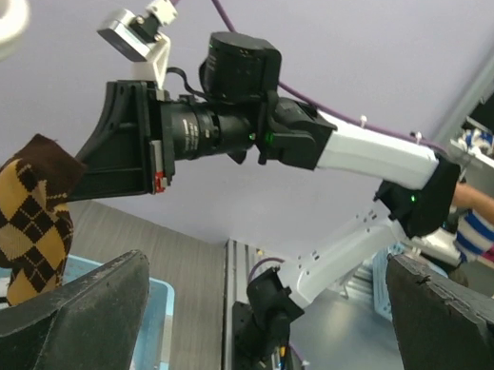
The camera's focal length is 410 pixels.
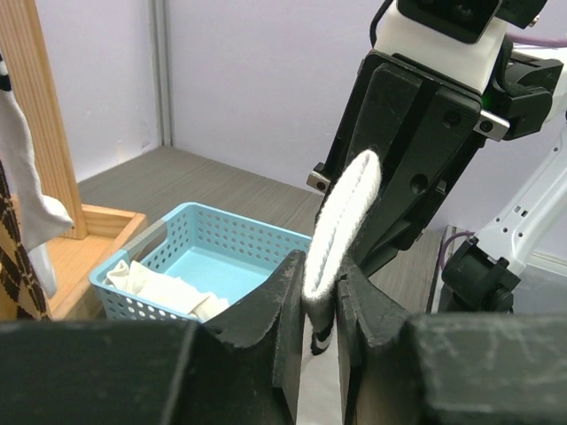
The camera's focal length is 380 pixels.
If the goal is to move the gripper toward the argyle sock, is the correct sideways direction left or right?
left

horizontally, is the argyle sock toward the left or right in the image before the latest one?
left

